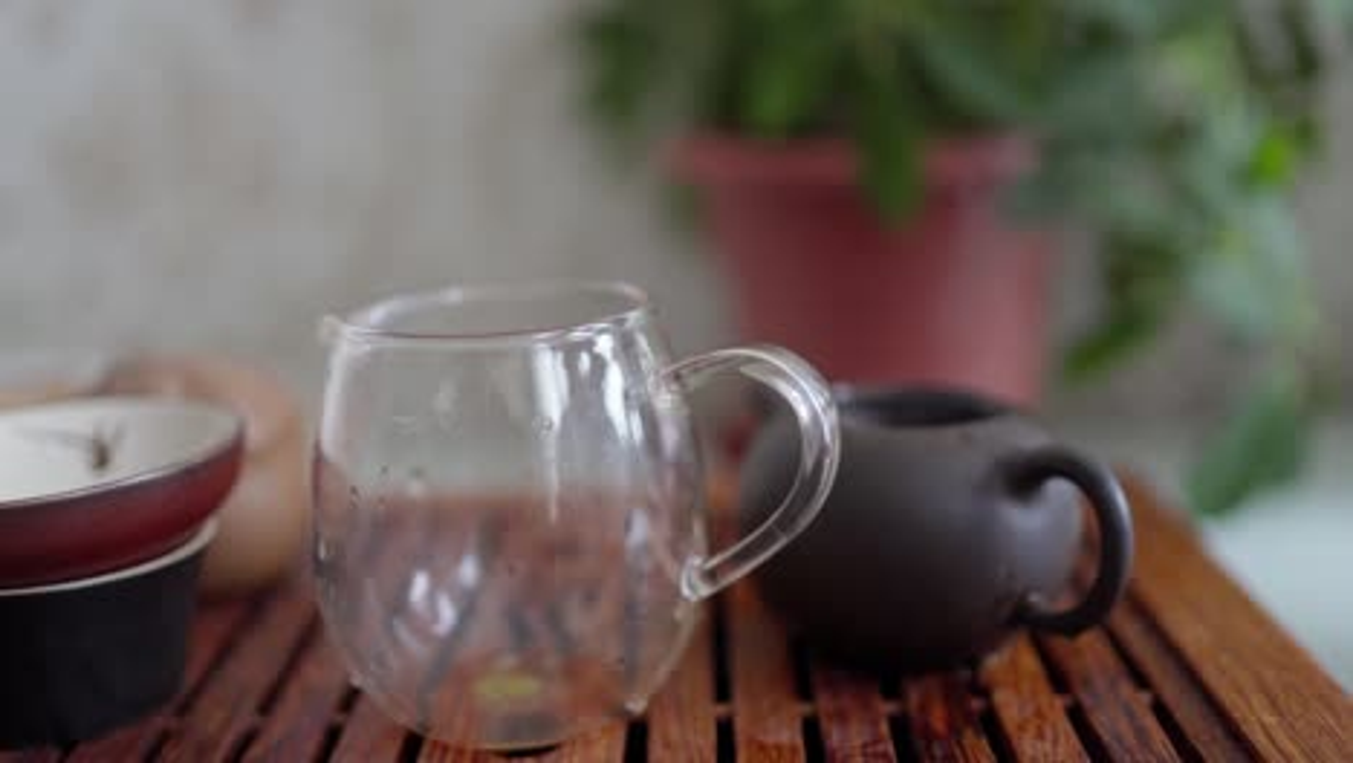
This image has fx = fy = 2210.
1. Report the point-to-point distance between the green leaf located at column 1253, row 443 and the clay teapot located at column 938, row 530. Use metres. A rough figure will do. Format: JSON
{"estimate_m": 0.23}
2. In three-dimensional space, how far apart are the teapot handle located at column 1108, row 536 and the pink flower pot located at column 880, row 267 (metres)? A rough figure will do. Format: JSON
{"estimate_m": 0.30}
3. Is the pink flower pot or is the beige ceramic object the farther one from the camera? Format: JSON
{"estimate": "pink flower pot"}
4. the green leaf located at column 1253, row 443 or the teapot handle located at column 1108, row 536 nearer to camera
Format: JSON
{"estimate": "teapot handle"}
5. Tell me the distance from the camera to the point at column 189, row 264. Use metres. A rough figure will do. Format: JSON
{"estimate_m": 0.95}
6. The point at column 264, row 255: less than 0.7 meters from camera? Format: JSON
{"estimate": false}
